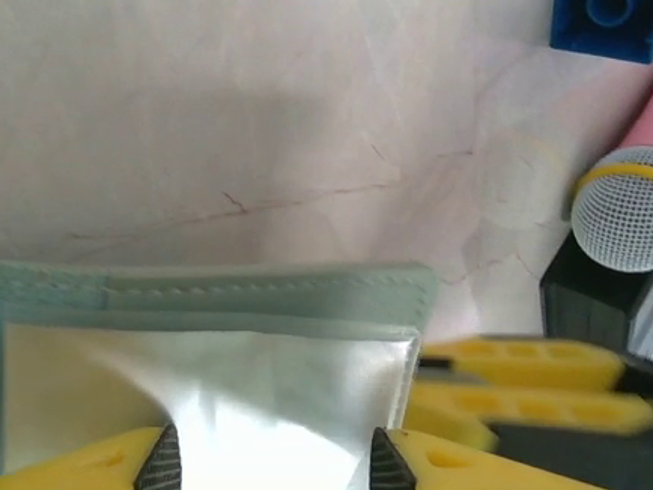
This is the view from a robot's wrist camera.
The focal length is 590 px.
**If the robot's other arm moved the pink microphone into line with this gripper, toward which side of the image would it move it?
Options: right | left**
left

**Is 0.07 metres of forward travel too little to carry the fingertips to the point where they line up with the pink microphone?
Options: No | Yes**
Yes

